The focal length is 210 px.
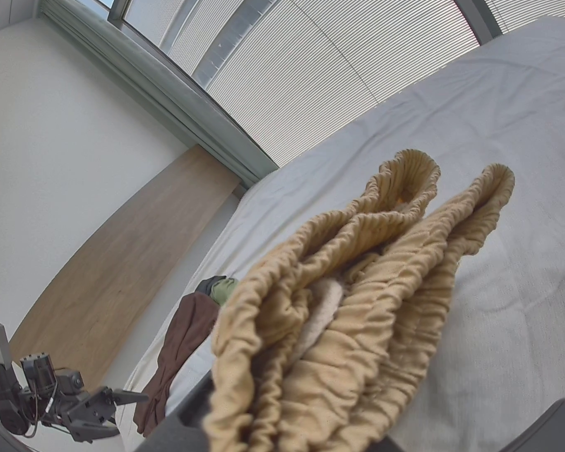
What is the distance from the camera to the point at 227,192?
132.3 cm

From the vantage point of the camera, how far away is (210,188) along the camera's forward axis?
1.254m

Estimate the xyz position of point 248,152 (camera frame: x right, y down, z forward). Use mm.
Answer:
(-201, -454, 1272)

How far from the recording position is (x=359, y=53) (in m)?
0.839

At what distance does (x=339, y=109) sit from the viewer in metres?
1.053

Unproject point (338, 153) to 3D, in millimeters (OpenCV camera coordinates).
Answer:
(205, -262, 757)

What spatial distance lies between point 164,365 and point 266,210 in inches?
25.27

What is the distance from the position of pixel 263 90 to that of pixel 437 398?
53.43 inches

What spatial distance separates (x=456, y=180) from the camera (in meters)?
0.292

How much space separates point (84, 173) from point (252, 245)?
973 mm

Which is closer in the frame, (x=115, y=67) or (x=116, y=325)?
(x=116, y=325)

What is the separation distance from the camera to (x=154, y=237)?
3.025 ft

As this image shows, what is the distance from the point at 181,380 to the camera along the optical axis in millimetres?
363

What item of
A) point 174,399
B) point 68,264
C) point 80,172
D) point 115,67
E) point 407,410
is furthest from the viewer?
point 115,67

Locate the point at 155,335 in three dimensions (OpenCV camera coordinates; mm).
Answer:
(-545, 471, 767)

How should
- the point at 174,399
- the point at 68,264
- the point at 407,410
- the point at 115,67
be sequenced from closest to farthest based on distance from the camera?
the point at 407,410
the point at 174,399
the point at 68,264
the point at 115,67

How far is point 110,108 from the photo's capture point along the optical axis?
1.008m

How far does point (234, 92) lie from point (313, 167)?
76.7 cm

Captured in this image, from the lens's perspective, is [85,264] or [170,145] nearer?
[85,264]

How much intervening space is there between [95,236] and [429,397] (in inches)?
44.54

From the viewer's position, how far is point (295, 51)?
0.914m

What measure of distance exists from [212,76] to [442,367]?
5.016ft

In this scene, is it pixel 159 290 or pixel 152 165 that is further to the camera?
pixel 152 165
